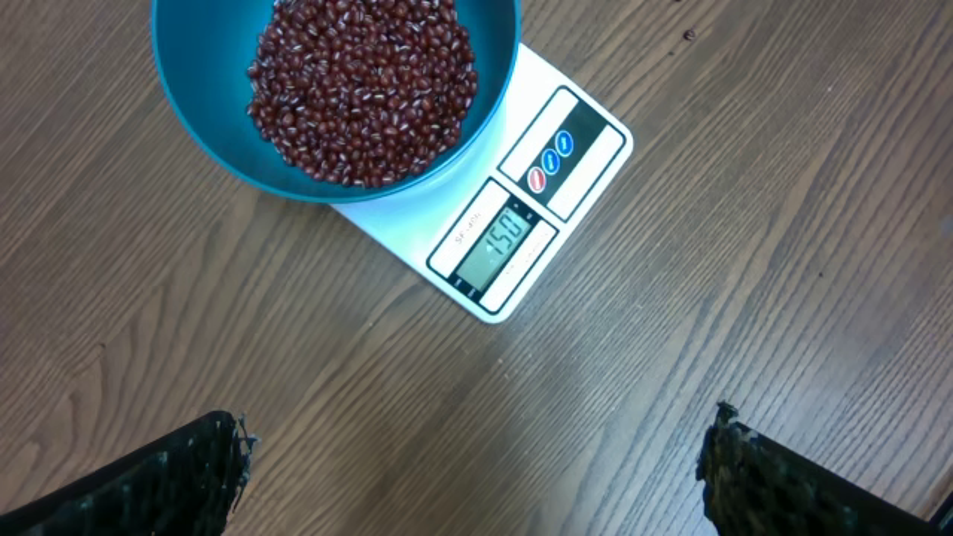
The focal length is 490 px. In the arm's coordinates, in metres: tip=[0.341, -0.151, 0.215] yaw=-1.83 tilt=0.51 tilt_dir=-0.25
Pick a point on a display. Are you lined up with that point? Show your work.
Display: at (504, 235)
Spot straight below the gripper: (478, 339)
Offset right in the picture: about 0.016 m
Offset up in the picture: about 0.065 m
Picture right, in the arm's axes = (cos(yaw), sin(yaw)) = (cos(-1.83), sin(-1.83)) = (-0.256, -0.967)
Picture up, in the arm's axes = (-sin(yaw), cos(yaw)) = (0.967, -0.256)
Move = offset right * picture right + offset up * picture up = 0.016 * (-0.256, -0.967) + 0.065 * (0.967, -0.256) = (0.059, -0.032) m
Goal = tip + move = (0.341, -0.151) + (0.059, -0.032) = (0.400, -0.183) m
Distance to move = sqrt(0.059^2 + (-0.032)^2) = 0.067 m
Lined up (within 0.02 m)? 0.067 >= 0.02, so no
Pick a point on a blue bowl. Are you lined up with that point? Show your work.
Blue bowl: at (206, 30)
Spot straight below the gripper: (478, 339)
Offset right in the picture: about -0.140 m
Offset up in the picture: about 0.162 m
Picture right, in the arm's axes = (cos(yaw), sin(yaw)) = (cos(-1.83), sin(-1.83)) = (-0.256, -0.967)
Picture up, in the arm's axes = (-sin(yaw), cos(yaw)) = (0.967, -0.256)
Move = offset right * picture right + offset up * picture up = -0.140 * (-0.256, -0.967) + 0.162 * (0.967, -0.256) = (0.192, 0.094) m
Goal = tip + move = (0.341, -0.151) + (0.192, 0.094) = (0.533, -0.057) m
Distance to move = sqrt(0.192^2 + 0.094^2) = 0.214 m
Lined up (within 0.02 m)? 0.214 >= 0.02, so no
